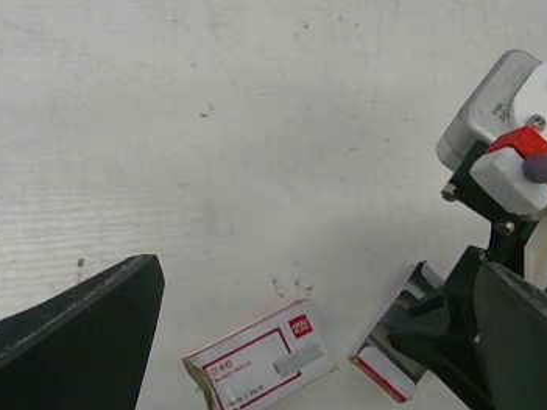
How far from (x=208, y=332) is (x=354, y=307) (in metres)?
0.080

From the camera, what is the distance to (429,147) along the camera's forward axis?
36.7 centimetres

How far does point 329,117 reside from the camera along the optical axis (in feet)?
1.153

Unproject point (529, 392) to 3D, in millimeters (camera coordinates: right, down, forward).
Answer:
(45, 33, 103)

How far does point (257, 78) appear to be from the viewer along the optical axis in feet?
1.127

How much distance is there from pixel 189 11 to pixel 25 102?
0.098 meters

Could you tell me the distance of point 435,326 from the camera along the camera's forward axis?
0.266 meters

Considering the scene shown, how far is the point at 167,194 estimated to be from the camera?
316mm

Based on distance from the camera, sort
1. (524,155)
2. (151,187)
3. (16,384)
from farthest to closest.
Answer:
1. (151,187)
2. (524,155)
3. (16,384)

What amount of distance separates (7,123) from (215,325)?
0.453 feet

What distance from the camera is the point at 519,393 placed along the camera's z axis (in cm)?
10.8

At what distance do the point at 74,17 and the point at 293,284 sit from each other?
6.96 inches

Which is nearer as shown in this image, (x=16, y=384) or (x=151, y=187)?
(x=16, y=384)

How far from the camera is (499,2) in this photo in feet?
1.337

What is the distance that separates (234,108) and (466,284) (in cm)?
17.4

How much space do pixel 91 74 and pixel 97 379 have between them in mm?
231

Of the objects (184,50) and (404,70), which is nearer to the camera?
(184,50)

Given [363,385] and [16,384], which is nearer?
[16,384]

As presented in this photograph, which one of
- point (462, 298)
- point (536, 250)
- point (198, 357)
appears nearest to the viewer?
point (536, 250)

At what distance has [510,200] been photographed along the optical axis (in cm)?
15.6

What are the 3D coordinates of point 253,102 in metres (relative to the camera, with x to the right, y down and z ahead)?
(-0.010, -0.056, 0.340)

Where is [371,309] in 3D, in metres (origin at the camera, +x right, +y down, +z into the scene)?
(0.054, 0.058, 0.335)

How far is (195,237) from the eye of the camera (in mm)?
316
